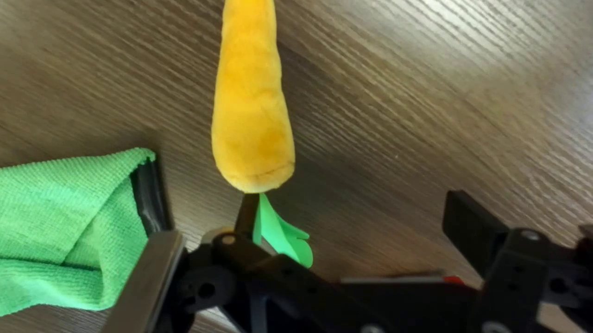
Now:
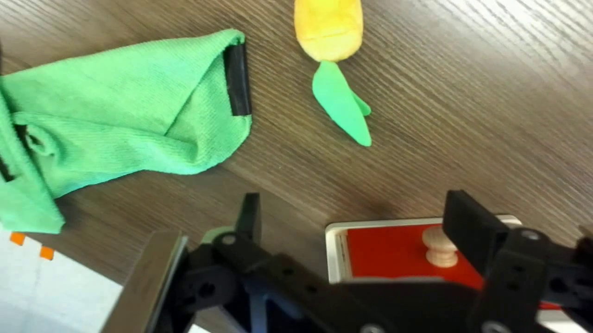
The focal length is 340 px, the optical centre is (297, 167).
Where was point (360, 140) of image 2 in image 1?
hidden
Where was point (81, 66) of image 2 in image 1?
out of view
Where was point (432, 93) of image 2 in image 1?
[376, 204]
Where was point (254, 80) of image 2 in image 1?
[172, 195]
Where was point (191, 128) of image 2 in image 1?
[96, 253]
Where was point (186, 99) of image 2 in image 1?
[86, 225]
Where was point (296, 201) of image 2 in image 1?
hidden
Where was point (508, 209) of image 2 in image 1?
hidden
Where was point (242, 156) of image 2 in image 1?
hidden
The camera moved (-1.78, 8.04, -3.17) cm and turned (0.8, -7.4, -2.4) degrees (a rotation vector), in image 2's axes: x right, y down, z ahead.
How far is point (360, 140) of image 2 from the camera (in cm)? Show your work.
Match in image 1: hidden, so can't triangulate
Depth: about 23.0 cm
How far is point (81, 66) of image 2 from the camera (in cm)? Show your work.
Match in image 1: out of view, so can't triangulate
Depth: about 23.9 cm
